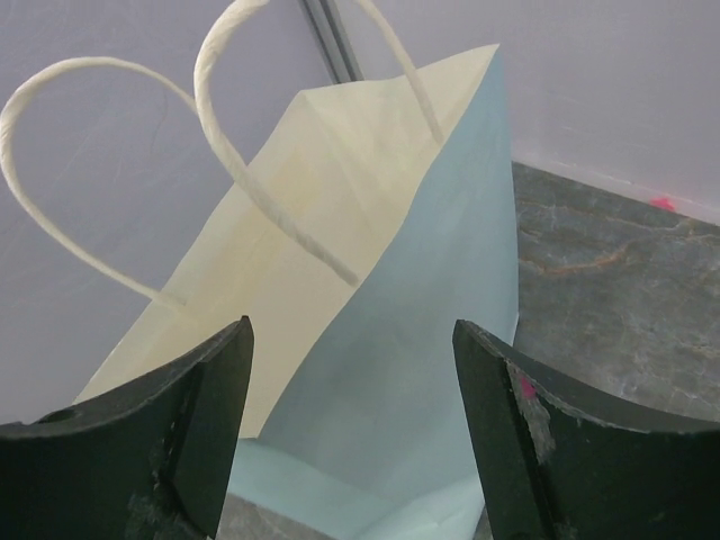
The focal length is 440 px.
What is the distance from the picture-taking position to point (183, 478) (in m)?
0.091

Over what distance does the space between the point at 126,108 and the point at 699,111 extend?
51.6 centimetres

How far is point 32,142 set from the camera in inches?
15.55

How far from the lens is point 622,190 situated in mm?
450

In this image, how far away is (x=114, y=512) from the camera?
0.220 feet

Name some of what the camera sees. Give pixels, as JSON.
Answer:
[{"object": "blue bag", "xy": [394, 281]}]

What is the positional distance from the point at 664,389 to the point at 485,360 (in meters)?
0.325

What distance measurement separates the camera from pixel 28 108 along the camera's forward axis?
0.383 m

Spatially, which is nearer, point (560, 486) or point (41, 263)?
point (560, 486)

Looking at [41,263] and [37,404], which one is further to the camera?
[37,404]

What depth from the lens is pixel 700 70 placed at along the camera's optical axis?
0.326m

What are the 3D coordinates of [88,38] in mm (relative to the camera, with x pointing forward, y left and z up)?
(392, 243, 209)

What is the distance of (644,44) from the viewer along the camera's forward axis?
1.105 ft

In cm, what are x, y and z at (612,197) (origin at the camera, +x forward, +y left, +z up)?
(45.0, -26.2, 7.6)

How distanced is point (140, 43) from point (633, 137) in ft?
1.571

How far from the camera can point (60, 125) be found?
0.405m

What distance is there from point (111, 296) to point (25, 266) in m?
0.097

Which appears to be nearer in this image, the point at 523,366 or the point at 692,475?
the point at 692,475
